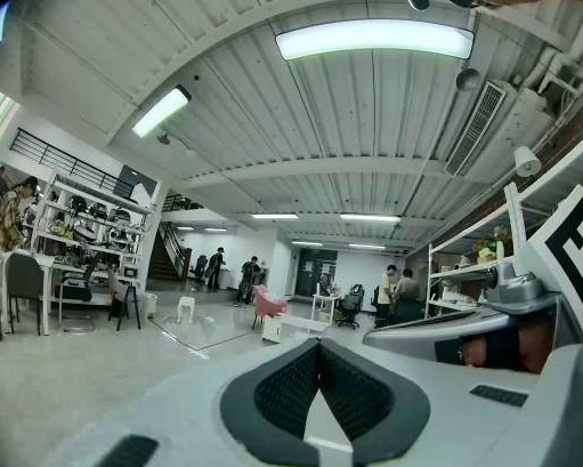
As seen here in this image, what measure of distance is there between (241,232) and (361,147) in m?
5.173

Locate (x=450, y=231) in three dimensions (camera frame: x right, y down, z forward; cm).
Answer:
(357.0, -14.9, 295.9)

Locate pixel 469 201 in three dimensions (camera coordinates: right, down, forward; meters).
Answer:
(3.075, -0.672, 2.092)

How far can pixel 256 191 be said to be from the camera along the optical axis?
4.023 metres

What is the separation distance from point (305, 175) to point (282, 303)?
2.530m

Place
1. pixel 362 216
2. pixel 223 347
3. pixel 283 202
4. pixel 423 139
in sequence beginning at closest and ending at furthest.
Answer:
pixel 423 139 → pixel 223 347 → pixel 362 216 → pixel 283 202

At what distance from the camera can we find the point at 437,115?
1280 mm

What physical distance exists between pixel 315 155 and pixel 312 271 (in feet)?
14.402

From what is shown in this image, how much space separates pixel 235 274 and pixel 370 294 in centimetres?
482.1

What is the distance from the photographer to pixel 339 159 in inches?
94.33

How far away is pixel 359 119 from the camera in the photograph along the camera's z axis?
172.5cm

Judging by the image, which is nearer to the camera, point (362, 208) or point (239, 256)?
point (362, 208)

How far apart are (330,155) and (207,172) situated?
2579mm

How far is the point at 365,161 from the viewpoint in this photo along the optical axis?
2.230 m

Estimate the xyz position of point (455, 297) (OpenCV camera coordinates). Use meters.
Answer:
(2.154, 0.805, 1.561)

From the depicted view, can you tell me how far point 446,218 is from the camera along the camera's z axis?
3.152 metres

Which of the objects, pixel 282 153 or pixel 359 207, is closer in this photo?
pixel 282 153

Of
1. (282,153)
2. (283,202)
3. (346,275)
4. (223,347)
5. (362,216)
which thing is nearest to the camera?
(223,347)

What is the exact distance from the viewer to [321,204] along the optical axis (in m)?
4.102

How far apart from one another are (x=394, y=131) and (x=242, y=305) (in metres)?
5.713

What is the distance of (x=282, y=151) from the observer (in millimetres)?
2562

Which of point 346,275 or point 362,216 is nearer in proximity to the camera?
point 362,216

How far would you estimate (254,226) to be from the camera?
603.7 centimetres
